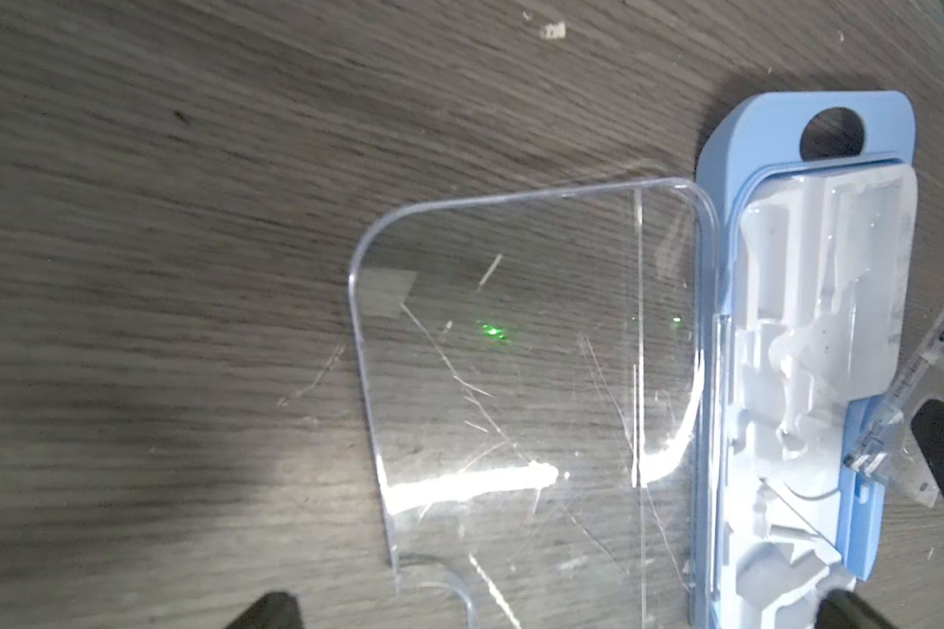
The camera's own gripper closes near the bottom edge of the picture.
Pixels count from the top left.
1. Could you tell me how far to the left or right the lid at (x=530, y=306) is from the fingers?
Just about 0.3 cm left.
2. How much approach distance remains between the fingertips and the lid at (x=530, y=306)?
6.7 cm more.
